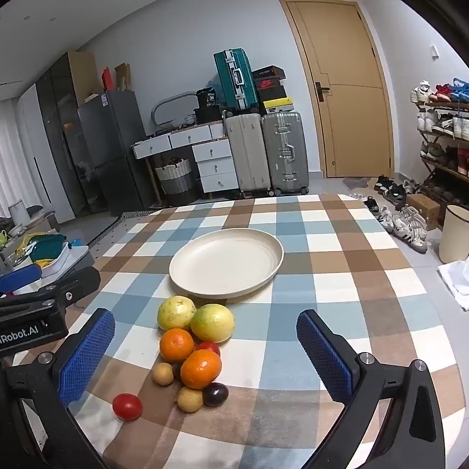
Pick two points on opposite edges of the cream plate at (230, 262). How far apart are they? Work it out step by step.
Physical span ≈ 21.5 cm
Edge pixels: (171, 278), (282, 249)
Apparent span = √((282 − 171)² + (278 − 249)²) = 115 px
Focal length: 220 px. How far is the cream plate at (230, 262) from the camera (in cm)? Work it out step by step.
Depth = focal length × physical span ÷ apparent span = 220 × 21.5 ÷ 115 = 41.1 cm
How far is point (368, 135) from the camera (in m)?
1.913
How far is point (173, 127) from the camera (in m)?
2.200
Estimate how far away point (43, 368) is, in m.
0.056
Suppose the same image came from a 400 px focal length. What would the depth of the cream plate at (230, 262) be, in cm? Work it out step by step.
Depth = focal length × physical span ÷ apparent span = 400 × 21.5 ÷ 115 = 74.8 cm
